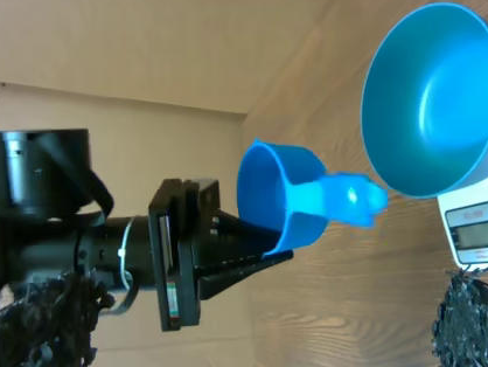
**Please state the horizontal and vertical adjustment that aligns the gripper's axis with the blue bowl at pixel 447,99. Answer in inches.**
6.9 inches right, 1.4 inches down

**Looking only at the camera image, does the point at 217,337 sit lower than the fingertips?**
yes

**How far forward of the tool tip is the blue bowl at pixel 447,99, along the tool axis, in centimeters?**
29.8 centimeters

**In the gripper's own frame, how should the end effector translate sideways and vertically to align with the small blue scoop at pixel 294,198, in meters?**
0.013 meters right, 0.054 meters down

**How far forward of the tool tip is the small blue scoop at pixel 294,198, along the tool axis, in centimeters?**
13.6 centimeters

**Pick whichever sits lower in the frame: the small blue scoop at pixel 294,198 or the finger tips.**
the finger tips

